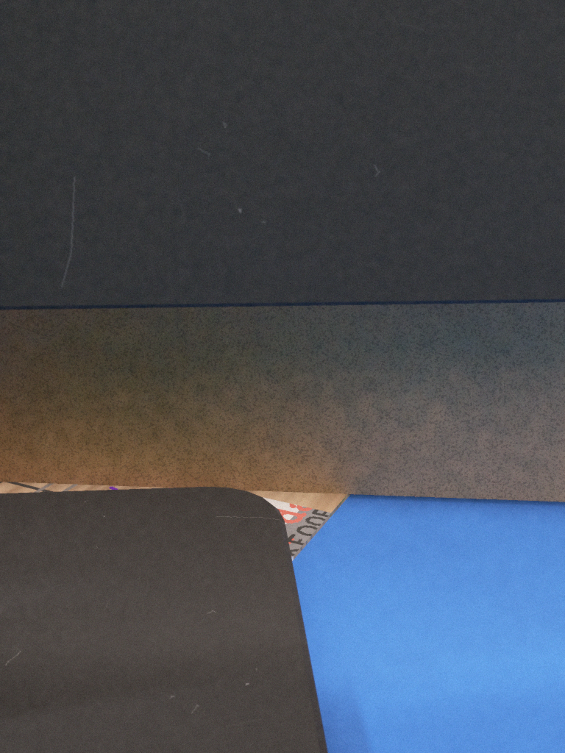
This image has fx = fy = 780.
Which is farther from the spot the photo was taken from, pixel (54, 639) or pixel (70, 59)?
Answer: pixel (54, 639)
Pixel (388, 129) is less than 20 centimeters from camera, true? (yes/no)
Answer: yes
I need to know which of pixel (81, 197) and pixel (536, 310) is farther from the camera.
Answer: pixel (536, 310)
Does pixel (471, 282) fall at a range of less than 8 centimeters from the camera? (yes/no)
Answer: no
What's the as-the-crow-flies distance from pixel (471, 282) to pixel (388, 129)?
Answer: 3.8 centimeters
i need the depth for pixel (126, 118)
Answer: 15.6 centimeters
Judging from the image, how far is pixel (126, 118) from pixel (54, 639)?
Answer: 12.7 centimeters
